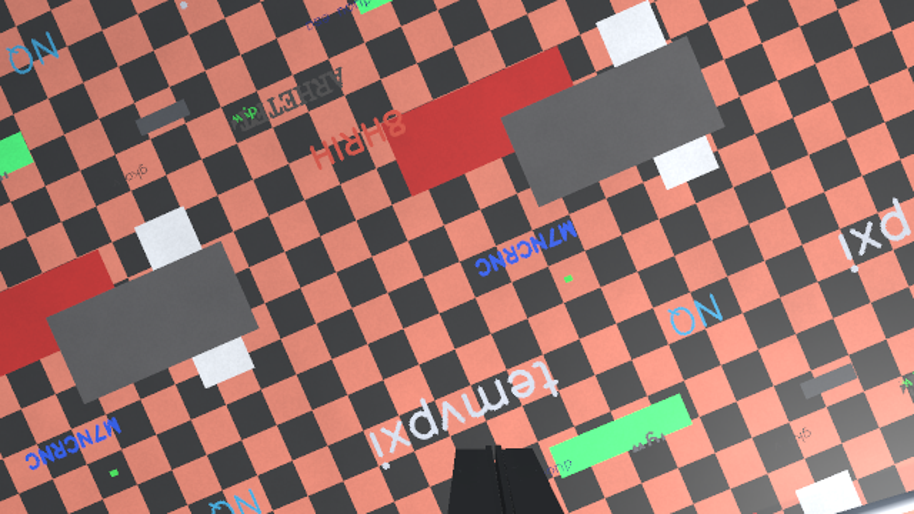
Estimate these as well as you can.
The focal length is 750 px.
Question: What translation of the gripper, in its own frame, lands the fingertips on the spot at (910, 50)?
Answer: 0.135 m right; 0.083 m up; 0.104 m forward.

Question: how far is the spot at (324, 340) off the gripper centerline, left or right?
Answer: 0.046 m left.

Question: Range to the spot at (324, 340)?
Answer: Around 0.238 m.

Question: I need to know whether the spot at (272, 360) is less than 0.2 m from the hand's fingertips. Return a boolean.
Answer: True

